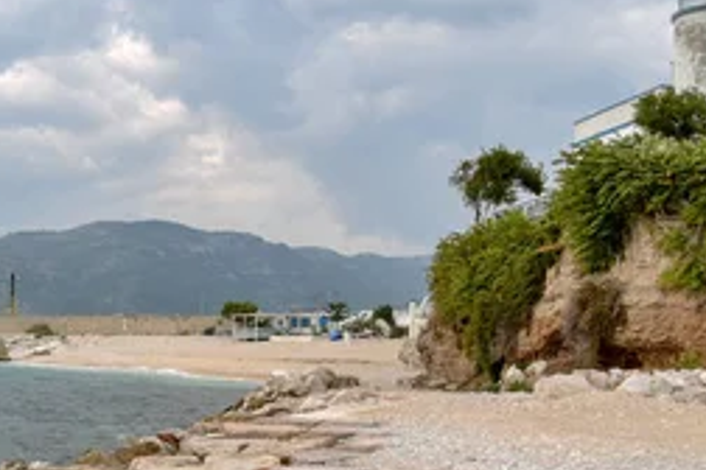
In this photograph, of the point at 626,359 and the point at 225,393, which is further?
the point at 225,393

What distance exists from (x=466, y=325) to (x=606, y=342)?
4.42m

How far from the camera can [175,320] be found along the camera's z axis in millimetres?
76800

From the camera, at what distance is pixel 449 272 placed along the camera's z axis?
19.7m

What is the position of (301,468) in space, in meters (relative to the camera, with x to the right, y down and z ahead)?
(-0.44, 2.01, 8.18)

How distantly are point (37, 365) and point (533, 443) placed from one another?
41465 millimetres

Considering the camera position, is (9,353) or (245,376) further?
(9,353)

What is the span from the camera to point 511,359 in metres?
17.3

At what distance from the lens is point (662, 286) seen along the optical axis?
1423 cm

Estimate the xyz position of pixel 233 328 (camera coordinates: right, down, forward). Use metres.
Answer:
(-8.56, 6.76, 68.68)

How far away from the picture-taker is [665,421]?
11.0 m

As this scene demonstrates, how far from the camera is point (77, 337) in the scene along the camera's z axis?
69.3 metres

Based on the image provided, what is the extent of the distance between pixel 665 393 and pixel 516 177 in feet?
87.1

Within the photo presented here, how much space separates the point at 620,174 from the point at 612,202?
419 millimetres

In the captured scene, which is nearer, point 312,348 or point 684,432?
point 684,432

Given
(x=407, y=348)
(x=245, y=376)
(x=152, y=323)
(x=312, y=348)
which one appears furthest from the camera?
(x=152, y=323)

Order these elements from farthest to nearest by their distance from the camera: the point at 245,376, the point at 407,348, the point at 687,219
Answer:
the point at 245,376 > the point at 407,348 > the point at 687,219

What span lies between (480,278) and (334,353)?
24.6 metres

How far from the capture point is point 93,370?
4135 cm

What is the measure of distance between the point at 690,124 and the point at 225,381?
55.0 feet

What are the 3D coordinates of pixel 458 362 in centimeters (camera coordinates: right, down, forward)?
(198, 253, 1941)

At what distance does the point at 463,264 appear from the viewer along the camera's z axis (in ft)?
62.6

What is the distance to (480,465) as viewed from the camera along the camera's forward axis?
8308 millimetres
